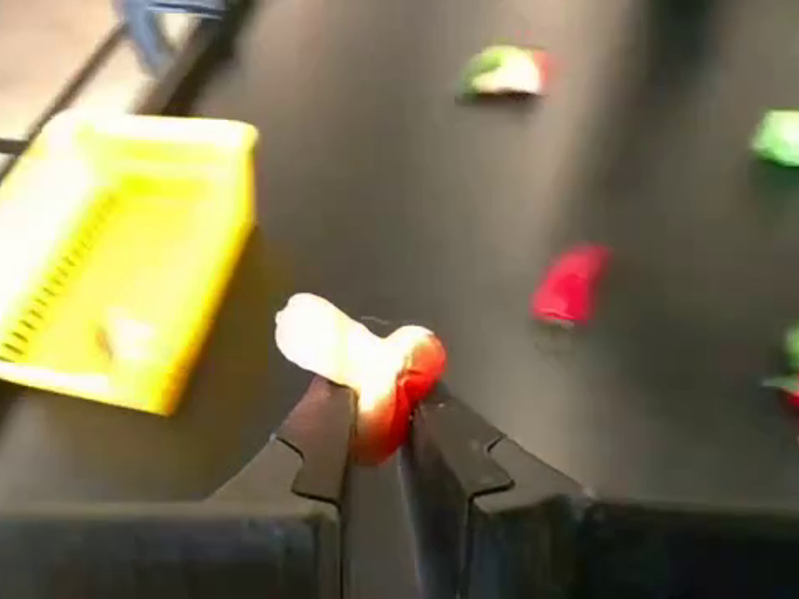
Taking the yellow basket at (x=115, y=218) as the reference point, is the red pepper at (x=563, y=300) to the right or to the left in the picture?
a. right
b. left
a
With fingers that open to 1 cm, is the red pepper too wide for the gripper to close around it?
a. Yes
b. No
a
